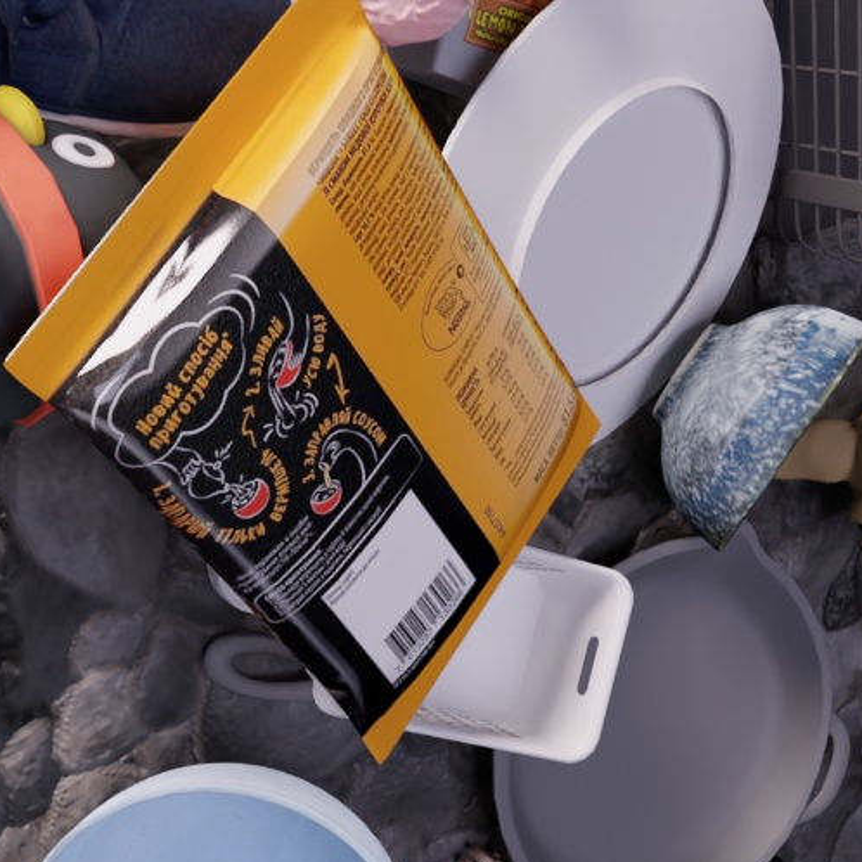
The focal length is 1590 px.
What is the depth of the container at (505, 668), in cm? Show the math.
Edge pixels: (552, 553), (501, 751)
True size ≈ 8.2 cm
Size in the image = sqrt((552 - 501)^2 + (751 - 553)^2) = 204 px
Distance from the camera = focal length * true size / size in the image = 1590 * 8.2 / 204 = 63.9 cm
